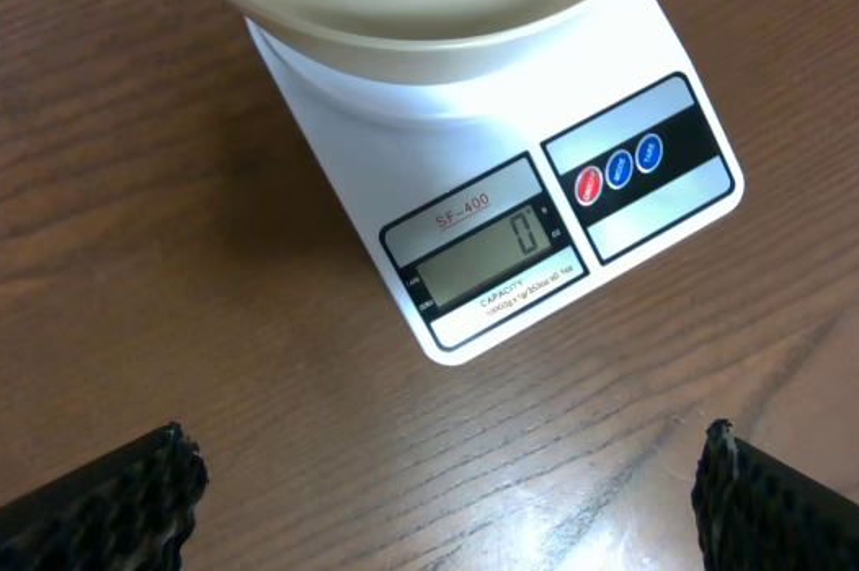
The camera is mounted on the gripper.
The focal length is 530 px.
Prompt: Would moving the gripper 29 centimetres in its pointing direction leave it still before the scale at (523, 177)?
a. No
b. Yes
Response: a. No

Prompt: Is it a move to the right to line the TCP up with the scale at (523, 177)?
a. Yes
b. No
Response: a. Yes

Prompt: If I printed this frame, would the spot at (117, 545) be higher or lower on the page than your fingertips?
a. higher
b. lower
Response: b. lower

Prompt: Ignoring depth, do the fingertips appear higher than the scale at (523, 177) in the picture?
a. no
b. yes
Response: a. no

